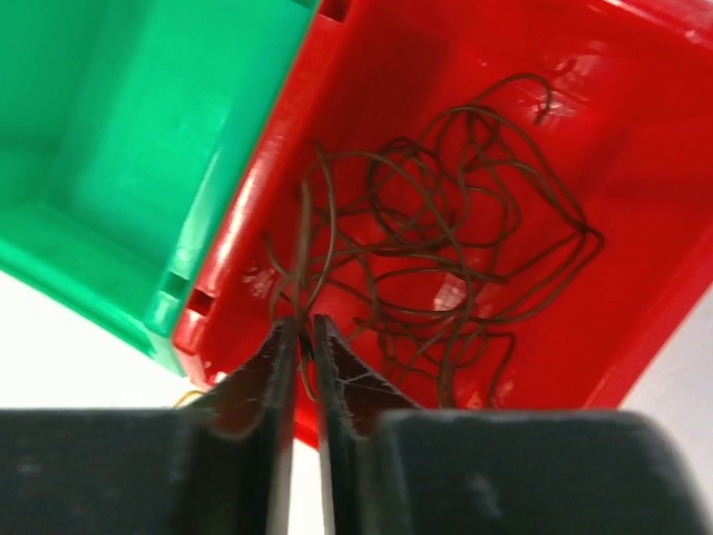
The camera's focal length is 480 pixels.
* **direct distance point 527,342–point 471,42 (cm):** 11.0
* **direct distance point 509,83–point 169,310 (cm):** 14.8
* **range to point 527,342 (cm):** 18.2
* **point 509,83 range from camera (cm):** 18.7
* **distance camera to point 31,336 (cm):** 23.8
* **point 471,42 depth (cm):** 17.6
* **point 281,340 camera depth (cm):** 11.6
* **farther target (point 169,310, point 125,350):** point 125,350
